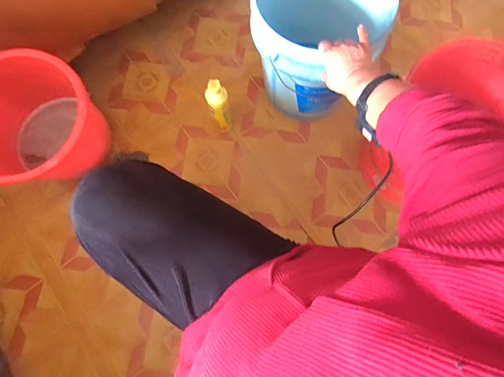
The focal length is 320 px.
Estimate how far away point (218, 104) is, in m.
0.875
